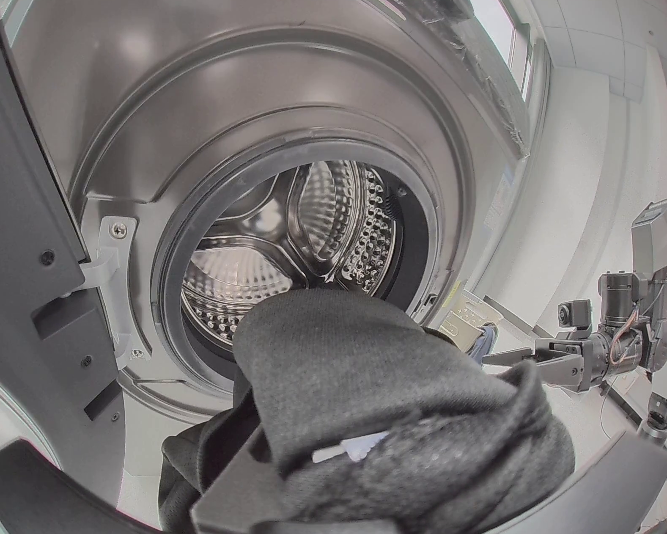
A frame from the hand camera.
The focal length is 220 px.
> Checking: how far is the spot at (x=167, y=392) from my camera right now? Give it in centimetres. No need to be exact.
Maybe 18 cm.
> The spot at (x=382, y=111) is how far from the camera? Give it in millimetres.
The camera is 151 mm from the spot at (x=382, y=111).
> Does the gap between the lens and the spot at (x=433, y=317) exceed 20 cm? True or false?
True.
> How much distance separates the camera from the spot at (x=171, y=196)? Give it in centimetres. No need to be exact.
Estimated at 11 cm.
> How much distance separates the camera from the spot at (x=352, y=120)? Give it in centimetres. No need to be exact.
That's 14 cm.
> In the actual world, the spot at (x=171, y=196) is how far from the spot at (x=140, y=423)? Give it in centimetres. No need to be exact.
26 cm or so.
